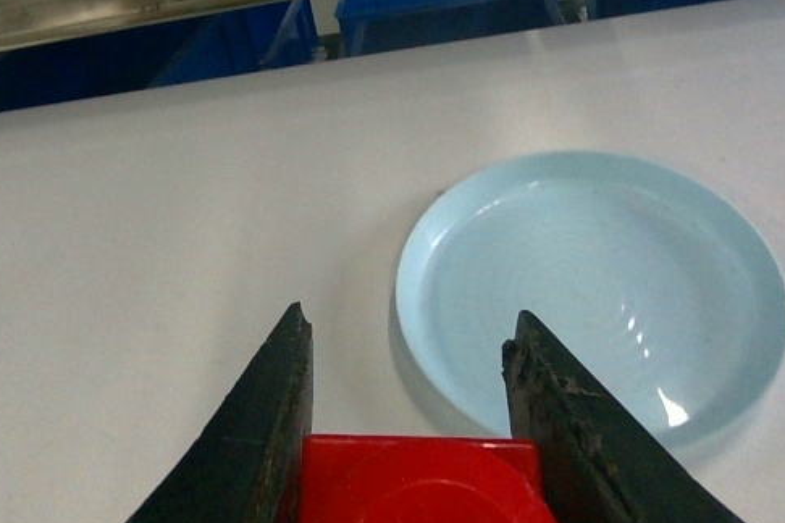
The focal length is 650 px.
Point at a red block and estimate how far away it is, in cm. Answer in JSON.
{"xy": [419, 497], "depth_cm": 6.9}
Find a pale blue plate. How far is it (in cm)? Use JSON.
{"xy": [598, 280], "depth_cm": 33.6}
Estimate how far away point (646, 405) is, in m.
0.283
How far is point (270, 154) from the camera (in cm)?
47.9
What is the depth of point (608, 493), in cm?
6.5
